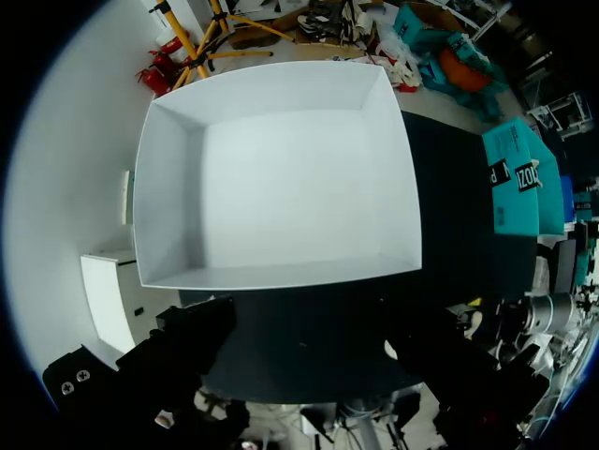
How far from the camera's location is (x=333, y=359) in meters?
0.346

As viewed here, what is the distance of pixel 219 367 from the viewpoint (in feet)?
1.135

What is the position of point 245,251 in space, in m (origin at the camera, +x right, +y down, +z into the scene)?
(-0.105, 0.038, 0.341)

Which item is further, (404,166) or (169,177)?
(169,177)

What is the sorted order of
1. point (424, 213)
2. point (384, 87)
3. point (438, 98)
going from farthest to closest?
point (438, 98), point (424, 213), point (384, 87)

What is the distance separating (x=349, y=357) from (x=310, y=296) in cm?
17.0

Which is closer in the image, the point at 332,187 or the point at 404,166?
the point at 404,166

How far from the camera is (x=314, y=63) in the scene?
203 mm

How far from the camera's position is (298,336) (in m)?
0.344

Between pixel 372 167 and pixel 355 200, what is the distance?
0.071m

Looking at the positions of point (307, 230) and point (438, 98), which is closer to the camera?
point (307, 230)

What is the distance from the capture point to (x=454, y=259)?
1.134 ft

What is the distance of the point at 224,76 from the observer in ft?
0.671

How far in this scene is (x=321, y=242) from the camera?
342 mm

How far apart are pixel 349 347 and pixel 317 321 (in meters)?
0.096

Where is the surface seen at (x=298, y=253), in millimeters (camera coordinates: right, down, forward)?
(-11, 41, 341)

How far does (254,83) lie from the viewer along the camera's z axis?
0.779 ft

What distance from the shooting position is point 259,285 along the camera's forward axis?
210 millimetres

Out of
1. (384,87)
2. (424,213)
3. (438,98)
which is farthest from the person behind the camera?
(438,98)

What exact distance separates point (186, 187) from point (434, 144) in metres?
0.537

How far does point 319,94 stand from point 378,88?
0.338 ft

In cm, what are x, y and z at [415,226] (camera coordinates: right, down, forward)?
(13.3, -0.4, 21.2)

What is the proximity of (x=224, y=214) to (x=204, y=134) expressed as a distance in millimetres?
179
